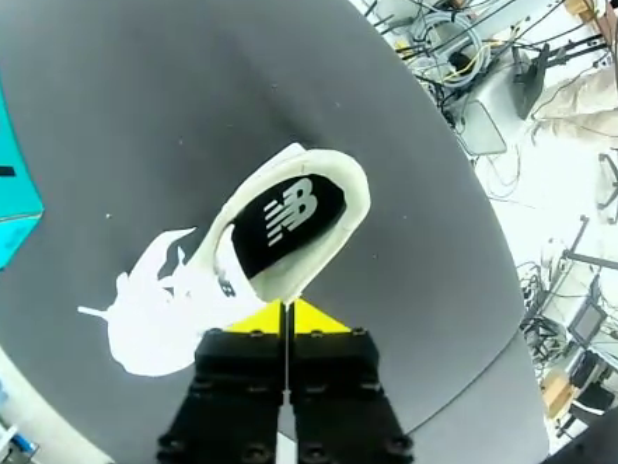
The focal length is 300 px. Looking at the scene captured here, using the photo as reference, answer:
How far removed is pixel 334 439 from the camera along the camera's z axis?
0.055 meters

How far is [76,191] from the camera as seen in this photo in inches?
9.40

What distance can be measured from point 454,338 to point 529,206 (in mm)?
1415

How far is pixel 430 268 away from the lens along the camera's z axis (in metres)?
0.323

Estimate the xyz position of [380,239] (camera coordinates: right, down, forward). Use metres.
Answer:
(0.075, 0.008, 0.304)

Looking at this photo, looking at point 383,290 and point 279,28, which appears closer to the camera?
point 279,28

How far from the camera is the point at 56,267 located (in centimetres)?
24.6

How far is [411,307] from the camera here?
0.327 meters

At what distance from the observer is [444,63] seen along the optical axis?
0.871 metres

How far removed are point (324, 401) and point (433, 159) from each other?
29.7 centimetres

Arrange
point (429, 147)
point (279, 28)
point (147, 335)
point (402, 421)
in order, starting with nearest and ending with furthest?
1. point (147, 335)
2. point (279, 28)
3. point (429, 147)
4. point (402, 421)

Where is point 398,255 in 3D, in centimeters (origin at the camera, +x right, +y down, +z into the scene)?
(9.8, 2.7, 31.2)

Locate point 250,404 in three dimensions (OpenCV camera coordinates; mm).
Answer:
(-14, 45, 66)

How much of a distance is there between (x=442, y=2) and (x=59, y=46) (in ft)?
3.449

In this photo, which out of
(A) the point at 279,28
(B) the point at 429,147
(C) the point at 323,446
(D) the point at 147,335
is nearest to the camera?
(C) the point at 323,446

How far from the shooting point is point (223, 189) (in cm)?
26.8

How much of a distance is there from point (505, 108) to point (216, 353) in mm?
1107

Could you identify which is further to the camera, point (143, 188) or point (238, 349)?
point (143, 188)

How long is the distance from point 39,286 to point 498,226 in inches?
23.17

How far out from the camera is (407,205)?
0.998 feet

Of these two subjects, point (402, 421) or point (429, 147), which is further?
point (402, 421)

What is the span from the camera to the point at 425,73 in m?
0.894

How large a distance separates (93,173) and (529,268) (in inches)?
74.76
